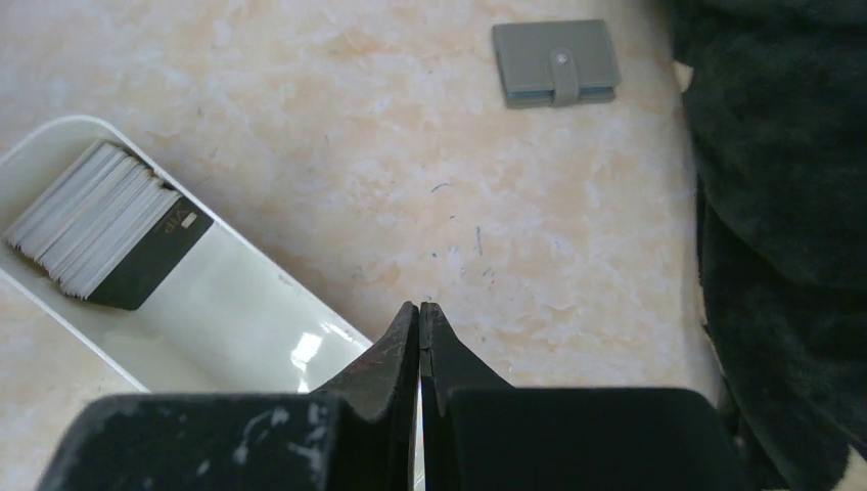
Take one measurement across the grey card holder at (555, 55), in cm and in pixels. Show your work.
Physical size ≈ 10.7 cm
Edges: (498, 66), (615, 61)
Size in the image = √((615 - 498)² + (66 - 61)²) = 117 px
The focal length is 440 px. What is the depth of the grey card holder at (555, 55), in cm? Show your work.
Distance = focal length × physical size / size in the image = 440 × 10.7 / 117 = 40.2 cm
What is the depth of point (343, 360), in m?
0.331
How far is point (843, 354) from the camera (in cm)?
26.2
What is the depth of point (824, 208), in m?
0.263
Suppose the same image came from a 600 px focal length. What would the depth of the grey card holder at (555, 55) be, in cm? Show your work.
Distance = focal length × physical size / size in the image = 600 × 10.7 / 117 = 54.9 cm
